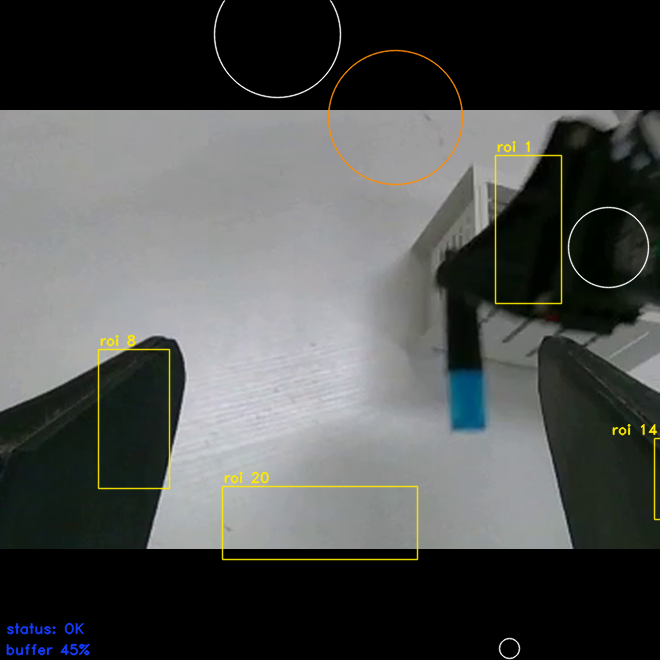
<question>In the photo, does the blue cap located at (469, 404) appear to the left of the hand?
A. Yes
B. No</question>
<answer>B.</answer>
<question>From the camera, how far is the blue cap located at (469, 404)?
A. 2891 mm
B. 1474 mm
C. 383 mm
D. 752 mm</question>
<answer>C.</answer>
